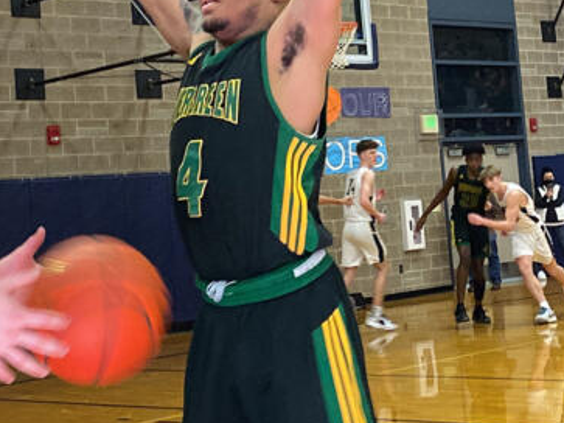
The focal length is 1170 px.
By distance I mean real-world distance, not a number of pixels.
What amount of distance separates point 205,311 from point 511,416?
14.0ft

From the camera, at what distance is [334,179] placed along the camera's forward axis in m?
15.2

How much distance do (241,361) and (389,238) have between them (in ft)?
43.6

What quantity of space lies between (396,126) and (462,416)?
948cm

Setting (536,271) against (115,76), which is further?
(536,271)

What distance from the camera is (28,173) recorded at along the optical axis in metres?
12.8

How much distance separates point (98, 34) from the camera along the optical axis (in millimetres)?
13389

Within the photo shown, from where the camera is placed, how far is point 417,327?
39.6 ft

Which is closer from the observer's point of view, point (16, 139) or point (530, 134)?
point (16, 139)

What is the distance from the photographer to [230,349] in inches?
101

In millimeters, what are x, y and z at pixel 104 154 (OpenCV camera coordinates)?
(-1956, -644, 13397)

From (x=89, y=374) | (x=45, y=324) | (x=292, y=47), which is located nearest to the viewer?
(x=45, y=324)

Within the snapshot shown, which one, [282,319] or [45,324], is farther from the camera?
[282,319]

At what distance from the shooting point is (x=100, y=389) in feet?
31.6

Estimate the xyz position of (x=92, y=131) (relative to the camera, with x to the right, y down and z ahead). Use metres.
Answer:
(-2.09, -0.90, 13.33)

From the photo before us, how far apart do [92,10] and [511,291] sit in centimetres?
674

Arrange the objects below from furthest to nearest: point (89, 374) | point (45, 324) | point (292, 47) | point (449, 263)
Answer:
point (449, 263) > point (292, 47) > point (89, 374) > point (45, 324)

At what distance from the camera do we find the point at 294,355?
8.19 ft

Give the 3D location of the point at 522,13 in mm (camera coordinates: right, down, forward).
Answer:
(3704, -3047, 17661)

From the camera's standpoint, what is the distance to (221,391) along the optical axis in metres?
2.57

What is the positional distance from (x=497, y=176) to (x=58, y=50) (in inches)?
200

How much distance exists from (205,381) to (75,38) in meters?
11.1

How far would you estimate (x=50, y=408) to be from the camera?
29.4ft
